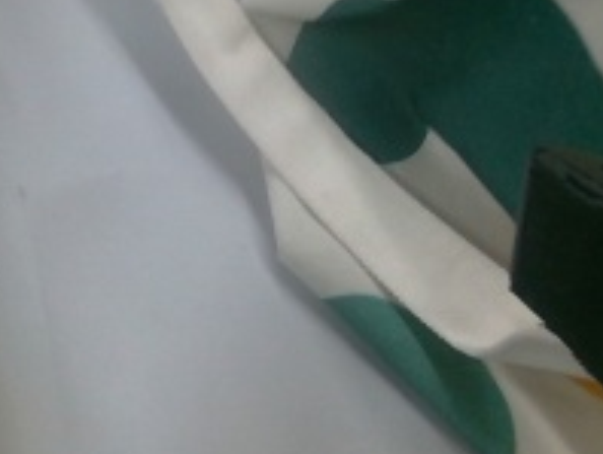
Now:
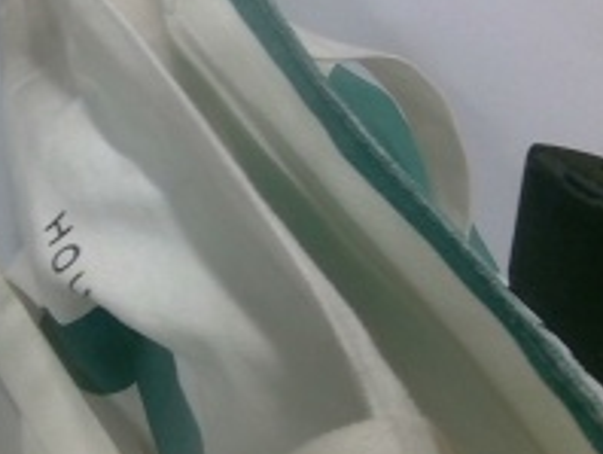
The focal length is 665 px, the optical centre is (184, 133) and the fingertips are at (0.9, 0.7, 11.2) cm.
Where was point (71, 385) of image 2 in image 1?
[345, 141]
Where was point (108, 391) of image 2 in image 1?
[388, 160]
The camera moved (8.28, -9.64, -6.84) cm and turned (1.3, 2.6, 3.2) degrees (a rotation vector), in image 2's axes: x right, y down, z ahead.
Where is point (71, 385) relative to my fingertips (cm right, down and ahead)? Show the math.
Match in image 1: (345, 141)
Lens distortion: small
Without the rotation = (345, 141) rotated by (-1.3, -2.6, -3.2) degrees = (314, 148)
Parallax in x = 314 − 71 = 243 px
Pixels from centre = 314 − 184 = 130 px
Depth = (focal length × move right − pixels from centre × move ahead) ÷ parallax = (665 × 8.28 − 130 × (-6.84)) ÷ 243 = (5506.2 − (-889.2)) ÷ 243 = 6395.4 ÷ 243 = 26.3 cm
Right of the camera = (x − centre x) × depth ÷ focal length = (71 − 184) × 26.3 ÷ 665 = -4.5 cm
Down from the camera = (y − centre y) × depth ÷ focal length = (385 − 133) × 26.3 ÷ 665 = 10.0 cm
From the fingertips = (right, down, depth) − fingertips = (-4.5, 10.0, 26.3) − (0.9, 0.7, 11.2) = (-5.4, 9.3, 15.1) cm
Is that point where the fingertips would close? no
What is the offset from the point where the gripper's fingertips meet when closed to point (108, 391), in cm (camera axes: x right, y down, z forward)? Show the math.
Match in image 1: (388, 160)
Lens distortion: small
Without the rotation = (388, 160) rotated by (-1.3, -2.6, -3.2) degrees = (357, 164)
Parallax in x = 357 − 108 = 249 px
Pixels from centre = 357 − 184 = 173 px
Depth = (focal length × move right − pixels from centre × move ahead) ÷ parallax = (665 × 8.28 − 173 × (-6.84)) ÷ 249 = (5506.2 − (-1183.32)) ÷ 249 = 6689.52 ÷ 249 = 26.9 cm
Right of the camera = (x − centre x) × depth ÷ focal length = (108 − 184) × 26.9 ÷ 665 = -3.1 cm
Down from the camera = (y − centre y) × depth ÷ focal length = (391 − 133) × 26.9 ÷ 665 = 10.4 cm
From the fingertips = (right, down, depth) − fingertips = (-3.1, 10.4, 26.9) − (0.9, 0.7, 11.2) = (-4.0, 9.7, 15.7) cm
Is that point where the fingertips would close? no
